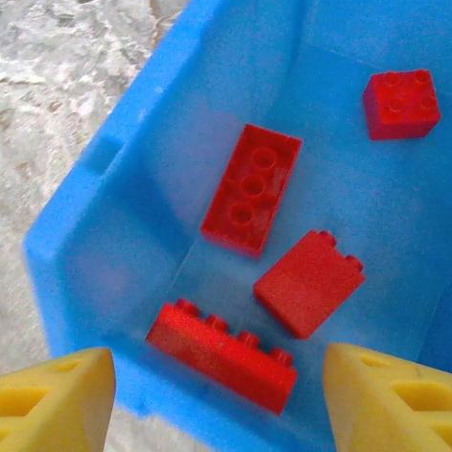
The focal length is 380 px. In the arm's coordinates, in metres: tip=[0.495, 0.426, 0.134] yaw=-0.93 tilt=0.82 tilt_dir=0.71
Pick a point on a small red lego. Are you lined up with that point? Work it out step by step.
Small red lego: at (308, 283)
Going straight down, the gripper lands at: (231, 365)
Offset right in the image ≈ 0.035 m
Offset up in the image ≈ 0.033 m
Image right, in the arm's axes = (cos(yaw), sin(yaw)) = (cos(-0.93), sin(-0.93)) = (0.598, -0.802)
Image up, in the arm's axes = (-sin(yaw), cos(yaw)) = (0.802, 0.598)
Move = offset right × image right + offset up × image up = 0.035 × (0.598, -0.802) + 0.033 × (0.802, 0.598) = (0.047, -0.008) m
Goal = tip + move = (0.495, 0.426) + (0.047, -0.008) = (0.542, 0.418) m
Distance to move = √(0.047² + (-0.008)²) = 0.048 m
Lined up (within 0.02 m)? 0.048 ≥ 0.02, so no
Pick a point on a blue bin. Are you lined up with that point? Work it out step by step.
Blue bin: at (426, 209)
Going straight down, the gripper lands at: (231, 365)
Offset right in the image ≈ 0.106 m
Offset up in the image ≈ 0.077 m
Image right, in the arm's axes = (cos(yaw), sin(yaw)) = (cos(-0.93), sin(-0.93)) = (0.598, -0.802)
Image up, in the arm's axes = (-sin(yaw), cos(yaw)) = (0.802, 0.598)
Move = offset right × image right + offset up × image up = 0.106 × (0.598, -0.802) + 0.077 × (0.802, 0.598) = (0.125, -0.039) m
Goal = tip + move = (0.495, 0.426) + (0.125, -0.039) = (0.620, 0.387) m
Distance to move = √(0.125² + (-0.039)²) = 0.131 m
Lined up (within 0.02 m)? 0.131 ≥ 0.02, so no
